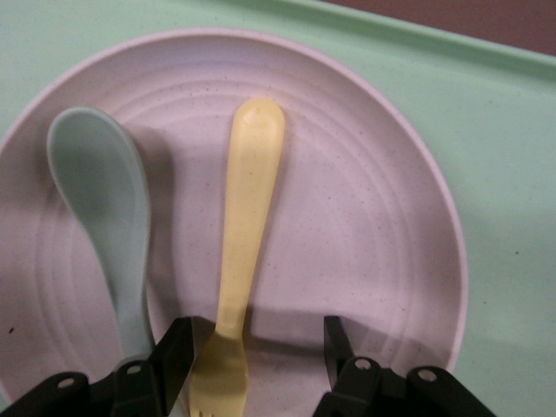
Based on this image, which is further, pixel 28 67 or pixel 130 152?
pixel 28 67

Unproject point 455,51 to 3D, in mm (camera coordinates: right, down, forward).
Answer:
(72, -65, 137)

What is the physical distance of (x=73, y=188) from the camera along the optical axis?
137mm

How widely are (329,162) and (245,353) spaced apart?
0.305 ft

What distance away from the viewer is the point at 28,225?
5.62 inches

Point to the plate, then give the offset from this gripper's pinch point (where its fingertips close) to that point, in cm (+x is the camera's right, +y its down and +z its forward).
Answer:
[365, 217], offset (4.7, -5.6, -2.2)

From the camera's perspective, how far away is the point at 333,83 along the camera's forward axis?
12.5cm

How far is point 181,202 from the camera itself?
148 mm

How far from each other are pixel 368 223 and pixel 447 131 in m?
0.052

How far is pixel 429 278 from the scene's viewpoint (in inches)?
5.33

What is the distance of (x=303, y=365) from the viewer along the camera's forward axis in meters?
0.150

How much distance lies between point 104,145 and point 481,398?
0.194m

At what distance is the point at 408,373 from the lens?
0.353ft

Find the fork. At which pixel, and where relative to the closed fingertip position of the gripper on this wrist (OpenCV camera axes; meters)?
(248,208), offset (-0.002, -0.060, -0.025)

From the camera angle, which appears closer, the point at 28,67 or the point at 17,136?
the point at 17,136

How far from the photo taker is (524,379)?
0.482ft

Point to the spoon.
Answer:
(103,190)

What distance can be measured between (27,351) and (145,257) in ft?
0.220

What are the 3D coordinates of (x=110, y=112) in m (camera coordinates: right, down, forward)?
(-0.071, -0.041, 0.140)
